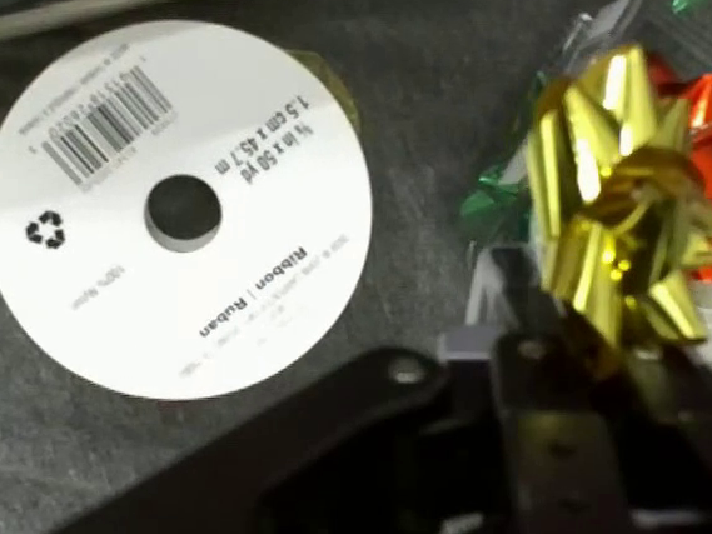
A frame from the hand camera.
Operator: Which of the spot at (379,263) and the spot at (499,379) is the camera farther from?
Robot: the spot at (379,263)
Operator: In terms of distance from the camera, by what margin does the spot at (58,470) exceed the spot at (598,482) (centimeters)? A rough figure will do. Don't use digits.
Robot: seventeen centimetres
Operator: How far away from the viewer does the spot at (91,438) sit (centimeters)? A rough figure will do. Don't use digits.
Robot: twenty-six centimetres
Operator: Tell me the distance between the spot at (91,438) and the spot at (462,44). In centimeters, please. A rough figure will do. Don't use digits.
Robot: fifteen centimetres
Operator: Q: distance between the spot at (58,470) and the spot at (532,29) (centimeters)? A rough figure will do. Don't use digits.
Robot: nineteen centimetres
Operator: What is the distance between the camera and the spot at (532,29) (centimeters)? A rough figure will do. Don't use digits.
Robot: twenty-seven centimetres
Operator: please estimate depth for the spot at (462,44)
In centimeters, please. A rough figure will do. Don't use digits.
Robot: twenty-six centimetres
